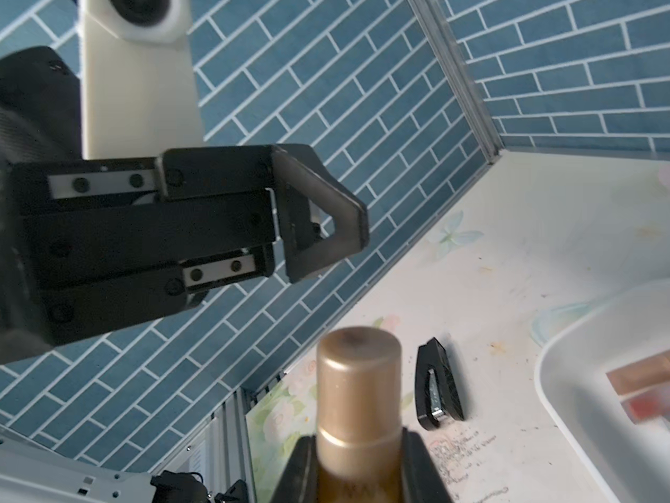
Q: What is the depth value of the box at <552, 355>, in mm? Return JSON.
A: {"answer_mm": 335}
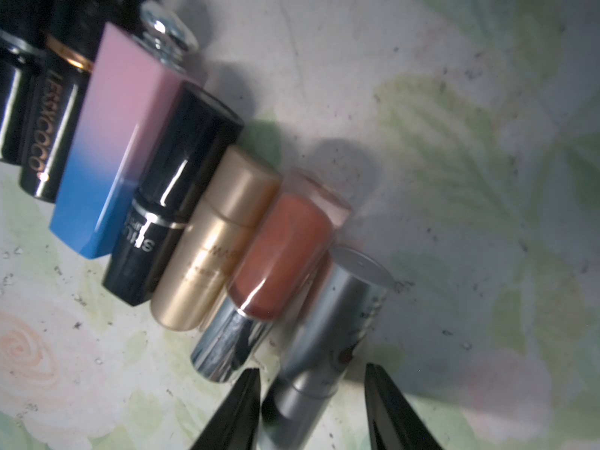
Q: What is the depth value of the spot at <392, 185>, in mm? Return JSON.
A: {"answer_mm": 83}
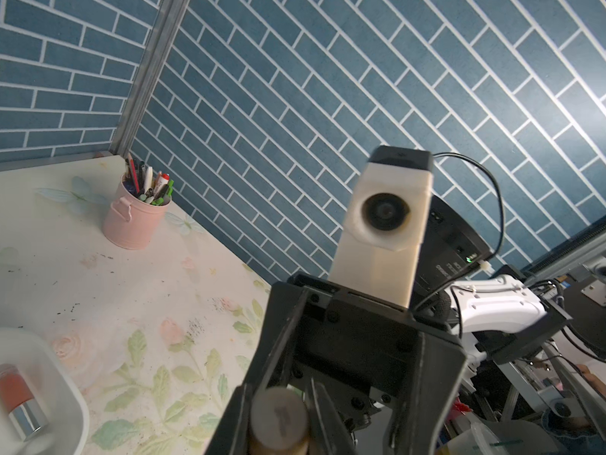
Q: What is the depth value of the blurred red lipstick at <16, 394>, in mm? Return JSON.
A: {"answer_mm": 236}
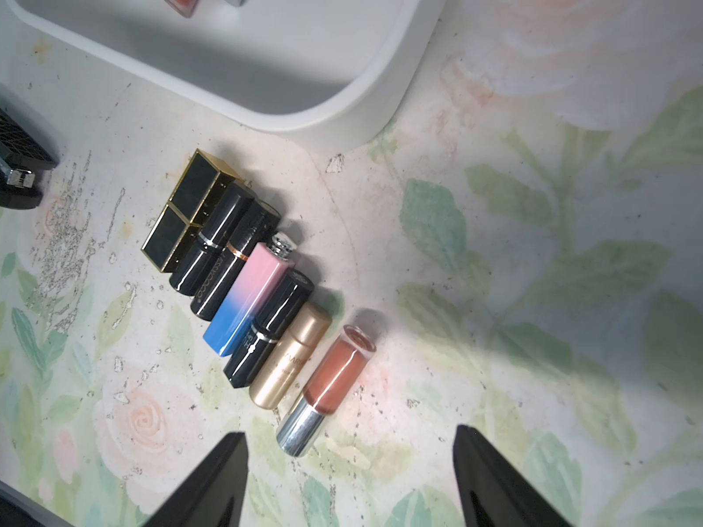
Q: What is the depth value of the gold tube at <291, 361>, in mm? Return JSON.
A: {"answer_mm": 168}
